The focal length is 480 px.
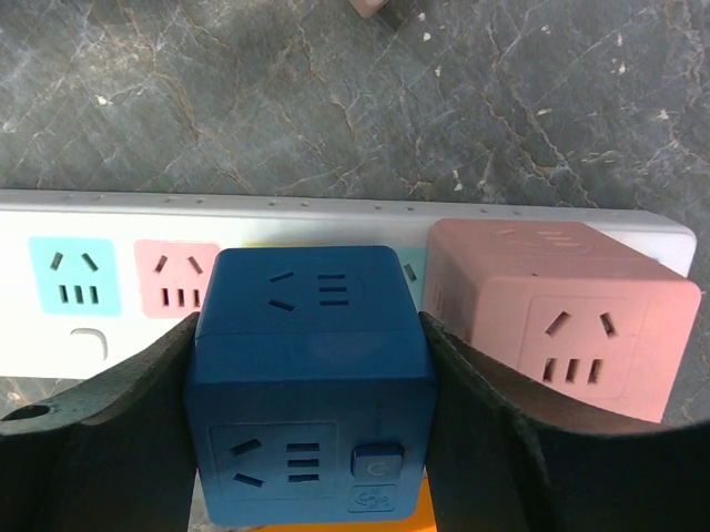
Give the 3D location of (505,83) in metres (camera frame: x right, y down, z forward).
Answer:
(0.059, -0.072, 0.194)

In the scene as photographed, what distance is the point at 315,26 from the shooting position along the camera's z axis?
0.601ft

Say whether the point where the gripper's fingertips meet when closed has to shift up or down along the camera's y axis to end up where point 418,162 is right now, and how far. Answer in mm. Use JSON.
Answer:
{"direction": "up", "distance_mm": 61}

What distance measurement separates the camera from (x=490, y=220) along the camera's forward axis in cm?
18.2

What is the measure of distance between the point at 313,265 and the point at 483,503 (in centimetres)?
8.0

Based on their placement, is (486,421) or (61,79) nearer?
(486,421)

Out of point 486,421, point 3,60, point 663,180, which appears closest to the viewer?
point 486,421

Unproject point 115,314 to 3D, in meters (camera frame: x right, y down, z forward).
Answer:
(-0.098, 0.020, 0.188)

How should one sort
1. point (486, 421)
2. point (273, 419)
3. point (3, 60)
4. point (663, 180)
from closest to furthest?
point (486, 421), point (273, 419), point (3, 60), point (663, 180)

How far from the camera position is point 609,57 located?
0.193 meters

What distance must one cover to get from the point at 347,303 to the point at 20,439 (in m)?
0.088

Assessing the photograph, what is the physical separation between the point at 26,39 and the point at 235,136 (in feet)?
0.295

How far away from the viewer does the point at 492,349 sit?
132 mm

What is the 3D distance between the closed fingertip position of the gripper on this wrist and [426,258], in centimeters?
5.8

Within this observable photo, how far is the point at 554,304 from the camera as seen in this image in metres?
0.129

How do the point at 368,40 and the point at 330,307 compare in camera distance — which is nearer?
the point at 330,307

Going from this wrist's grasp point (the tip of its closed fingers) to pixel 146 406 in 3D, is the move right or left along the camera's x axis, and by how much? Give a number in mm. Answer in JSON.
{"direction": "left", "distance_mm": 24}

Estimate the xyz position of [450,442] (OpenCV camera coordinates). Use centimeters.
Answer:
(2.0, 3.8, 10.4)

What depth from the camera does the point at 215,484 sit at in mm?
121

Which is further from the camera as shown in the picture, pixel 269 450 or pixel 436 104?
pixel 436 104

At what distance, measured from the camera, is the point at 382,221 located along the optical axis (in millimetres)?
181

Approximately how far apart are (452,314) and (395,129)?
8.7cm

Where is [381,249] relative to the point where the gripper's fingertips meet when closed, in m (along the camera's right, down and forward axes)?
(0.021, -0.022, 0.003)

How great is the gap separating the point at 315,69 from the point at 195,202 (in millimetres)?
71

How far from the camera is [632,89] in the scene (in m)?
0.197

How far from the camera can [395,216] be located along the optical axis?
182mm
